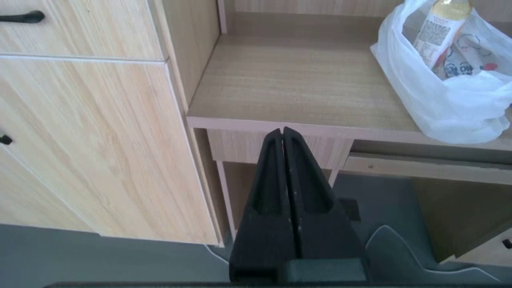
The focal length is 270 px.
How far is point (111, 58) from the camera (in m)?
0.41
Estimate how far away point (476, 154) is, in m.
0.57
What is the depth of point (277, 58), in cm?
62.5
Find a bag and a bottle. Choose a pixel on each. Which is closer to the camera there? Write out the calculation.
Bag: pixel (456, 105), depth ≈ 41.3 cm
Bottle: pixel (434, 39), depth ≈ 53.2 cm
Comparison: 41.3 < 53.2
Closer: bag
